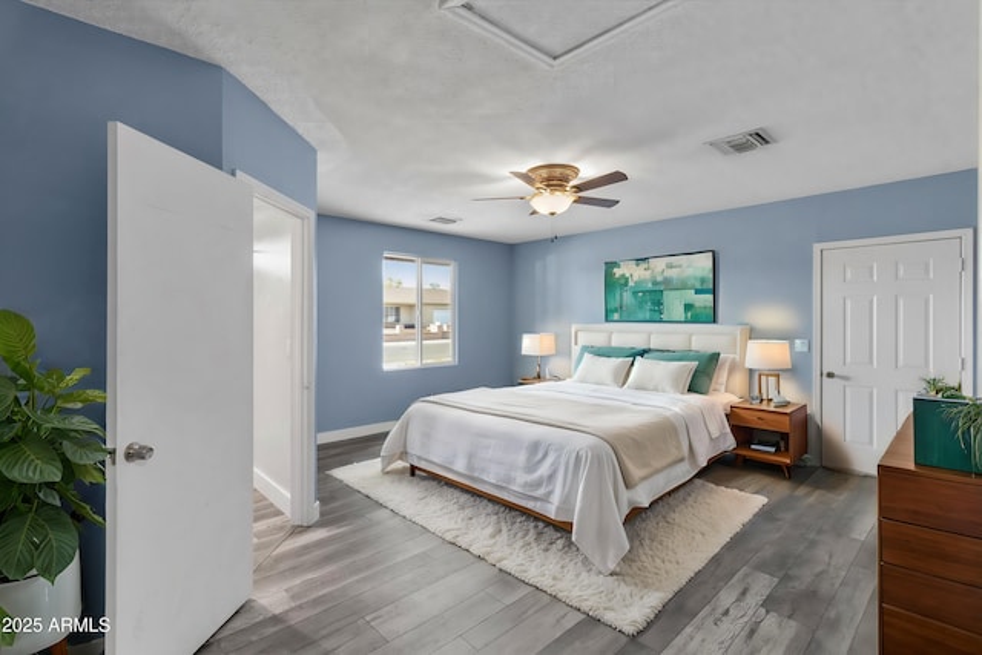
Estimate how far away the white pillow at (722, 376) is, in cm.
459.0
